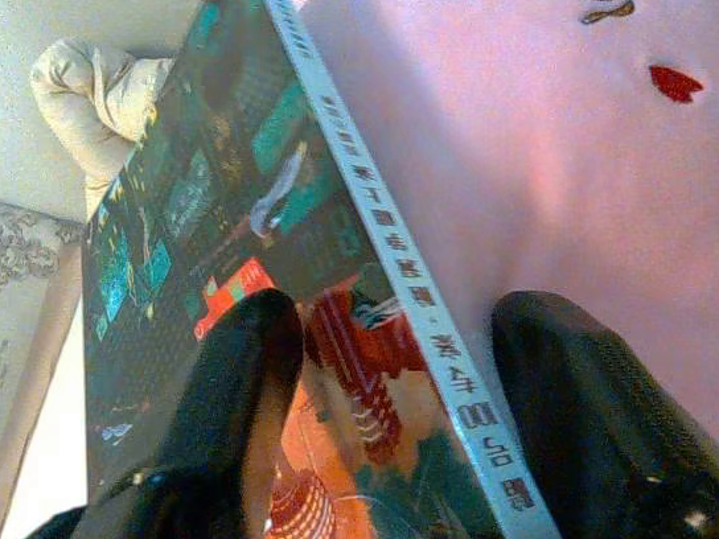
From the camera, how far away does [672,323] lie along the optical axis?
92mm

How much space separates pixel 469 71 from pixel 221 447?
0.103 meters

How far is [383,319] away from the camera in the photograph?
0.092 metres

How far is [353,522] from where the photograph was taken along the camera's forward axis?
94 mm

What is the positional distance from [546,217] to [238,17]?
0.104 metres

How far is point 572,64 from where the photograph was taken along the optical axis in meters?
0.117

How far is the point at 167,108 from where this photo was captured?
0.615 feet

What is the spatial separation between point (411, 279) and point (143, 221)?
135mm

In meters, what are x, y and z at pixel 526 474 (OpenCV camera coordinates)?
(0.024, 0.030, 0.078)

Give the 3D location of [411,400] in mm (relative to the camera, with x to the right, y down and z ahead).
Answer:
(9, 21, 88)

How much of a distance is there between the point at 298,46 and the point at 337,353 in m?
0.078

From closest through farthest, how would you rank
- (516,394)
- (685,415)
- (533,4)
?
(685,415) → (516,394) → (533,4)

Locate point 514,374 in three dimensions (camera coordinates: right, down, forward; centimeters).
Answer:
(2.7, 1.8, 9.4)

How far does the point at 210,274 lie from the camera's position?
0.149m

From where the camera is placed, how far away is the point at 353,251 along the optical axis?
0.334 feet

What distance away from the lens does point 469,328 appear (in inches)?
4.02

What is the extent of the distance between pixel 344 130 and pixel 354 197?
21 millimetres

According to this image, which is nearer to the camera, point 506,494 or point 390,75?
point 506,494

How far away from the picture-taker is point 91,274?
9.10 inches

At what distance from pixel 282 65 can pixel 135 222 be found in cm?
10.4

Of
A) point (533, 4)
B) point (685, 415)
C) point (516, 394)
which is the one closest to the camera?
point (685, 415)

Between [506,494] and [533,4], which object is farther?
[533,4]
